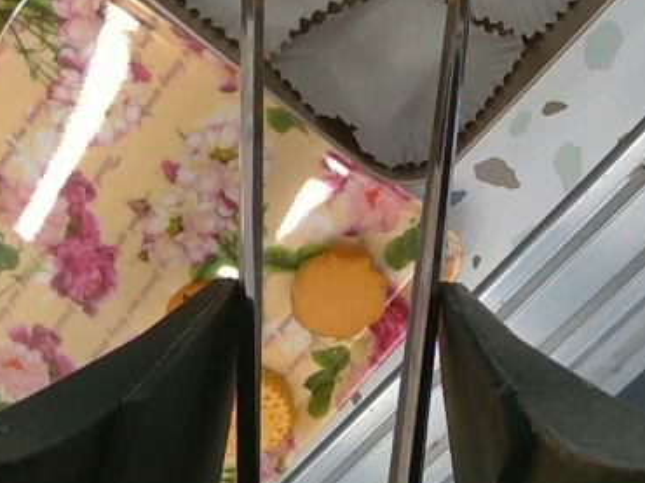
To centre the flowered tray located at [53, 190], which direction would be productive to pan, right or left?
left

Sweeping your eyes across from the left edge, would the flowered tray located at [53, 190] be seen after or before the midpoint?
before

